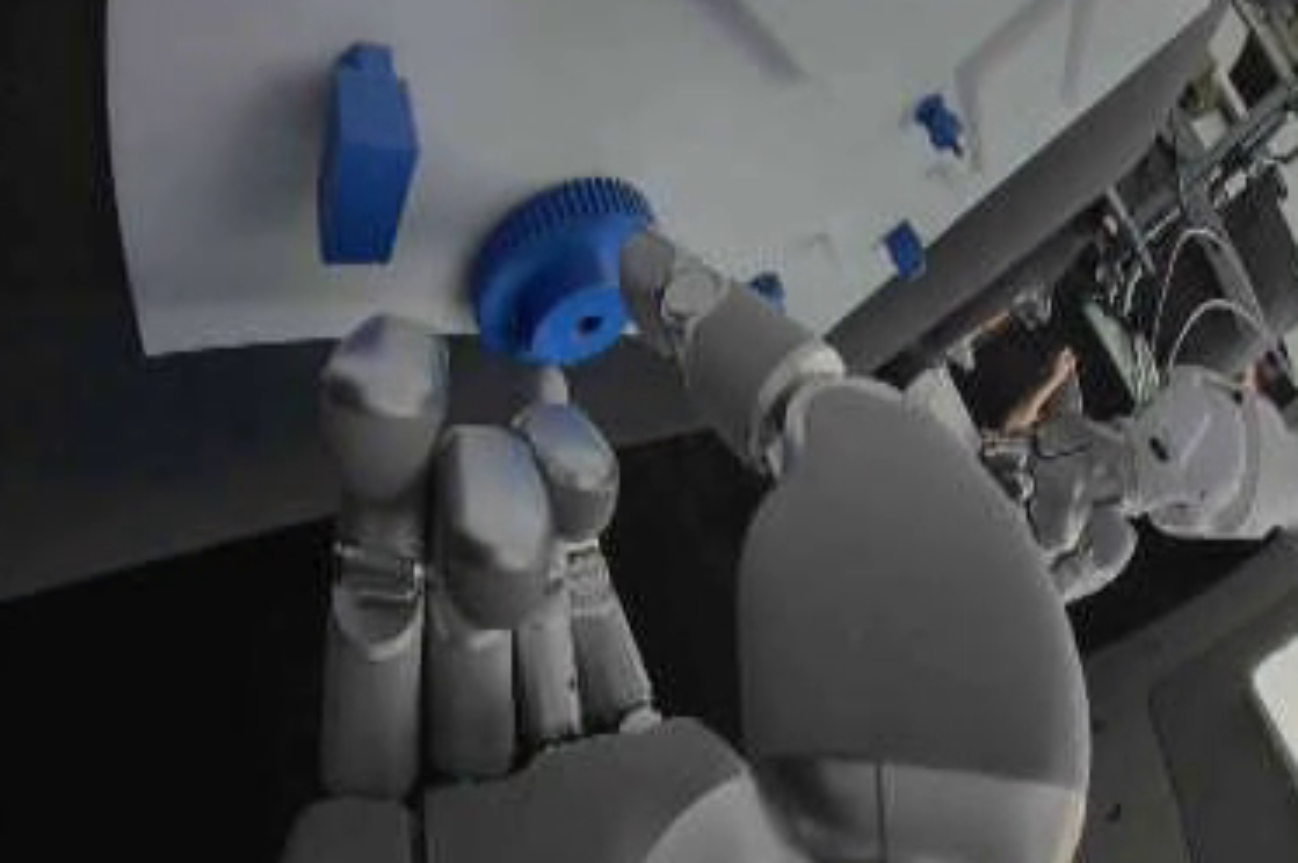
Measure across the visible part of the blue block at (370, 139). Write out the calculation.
True size ≈ 3.1 cm
Endpoints: (359, 265), (379, 46)
Apparent size = √((379 − 359)² + (265 − 46)²) = 220 px
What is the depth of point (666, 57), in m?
0.095
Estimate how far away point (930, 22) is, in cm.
10.9
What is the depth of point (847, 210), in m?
0.201
